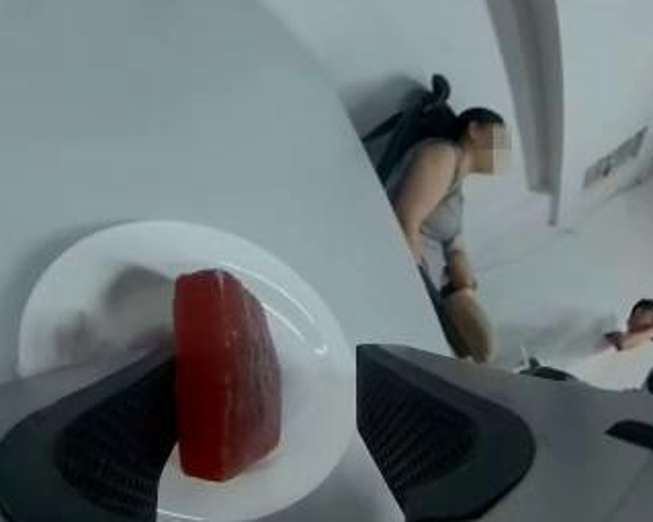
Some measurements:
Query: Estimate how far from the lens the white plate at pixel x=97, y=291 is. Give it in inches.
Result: Approx. 3.6 in
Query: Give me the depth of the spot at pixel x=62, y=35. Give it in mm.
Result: Approx. 108 mm
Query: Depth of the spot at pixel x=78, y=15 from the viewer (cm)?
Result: Approx. 12.1 cm
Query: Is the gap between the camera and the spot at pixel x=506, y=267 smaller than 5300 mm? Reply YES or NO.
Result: YES
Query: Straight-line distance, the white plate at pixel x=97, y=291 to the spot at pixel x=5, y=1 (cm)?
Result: Approx. 18.4 cm
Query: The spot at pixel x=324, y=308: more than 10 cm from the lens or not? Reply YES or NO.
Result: YES
